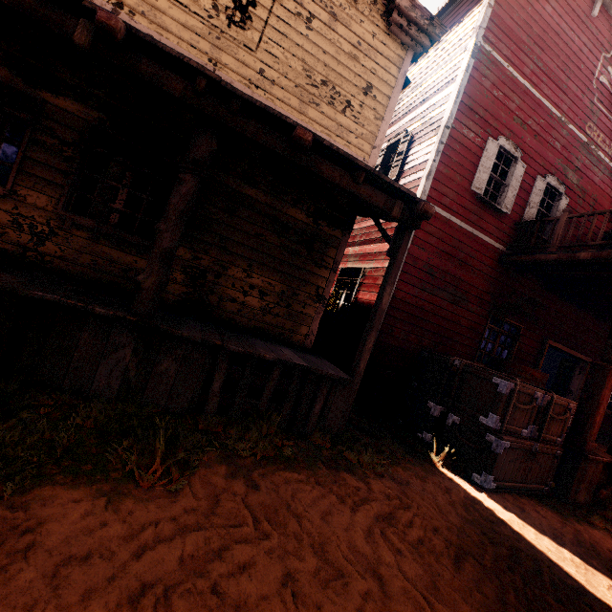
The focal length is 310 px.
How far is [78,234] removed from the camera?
15.7 ft

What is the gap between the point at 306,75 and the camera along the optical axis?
18.8 feet

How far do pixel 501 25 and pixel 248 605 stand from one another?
11314 millimetres

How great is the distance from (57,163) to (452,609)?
22.8 feet

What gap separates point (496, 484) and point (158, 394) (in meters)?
5.29

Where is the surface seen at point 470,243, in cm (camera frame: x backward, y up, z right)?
(-776, 159, 418)

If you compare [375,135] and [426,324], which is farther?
[426,324]

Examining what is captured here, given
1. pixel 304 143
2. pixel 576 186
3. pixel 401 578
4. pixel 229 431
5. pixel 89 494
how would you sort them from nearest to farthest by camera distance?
pixel 89 494 → pixel 401 578 → pixel 304 143 → pixel 229 431 → pixel 576 186

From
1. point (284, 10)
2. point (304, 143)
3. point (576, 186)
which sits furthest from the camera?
point (576, 186)

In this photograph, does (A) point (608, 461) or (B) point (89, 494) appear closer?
(B) point (89, 494)

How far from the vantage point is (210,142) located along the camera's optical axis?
3645mm

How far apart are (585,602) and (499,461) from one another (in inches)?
79.8

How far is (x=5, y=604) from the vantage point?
4.65ft

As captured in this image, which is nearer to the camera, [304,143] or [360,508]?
[360,508]

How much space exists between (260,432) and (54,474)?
2.07 metres

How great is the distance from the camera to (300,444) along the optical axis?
13.7 feet

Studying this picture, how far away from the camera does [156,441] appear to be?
2.65 metres

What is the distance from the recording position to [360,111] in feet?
20.4

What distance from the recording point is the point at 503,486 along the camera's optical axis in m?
4.99

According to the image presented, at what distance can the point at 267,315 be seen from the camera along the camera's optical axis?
236 inches

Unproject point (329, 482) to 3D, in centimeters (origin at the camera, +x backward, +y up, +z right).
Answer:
(-343, -198, 26)

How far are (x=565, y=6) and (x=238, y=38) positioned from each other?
29.5ft

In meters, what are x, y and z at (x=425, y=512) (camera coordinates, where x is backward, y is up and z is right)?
(-3.52, -2.37, 1.37)
